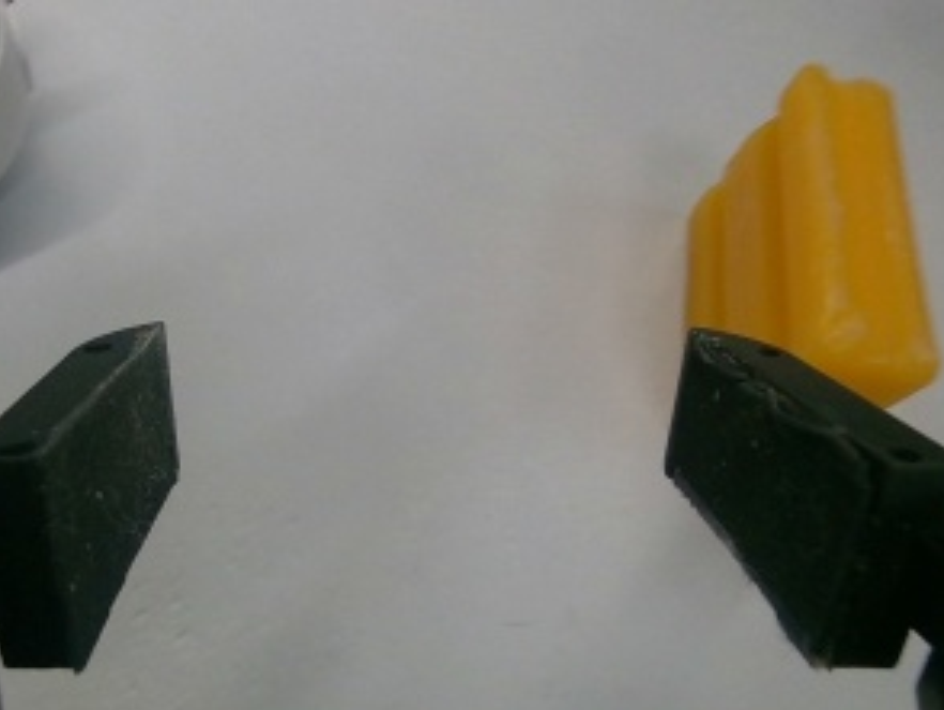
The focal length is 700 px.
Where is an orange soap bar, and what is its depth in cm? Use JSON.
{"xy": [807, 281], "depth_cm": 17.6}
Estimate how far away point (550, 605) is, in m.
0.195
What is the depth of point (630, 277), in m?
0.253
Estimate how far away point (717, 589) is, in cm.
20.2
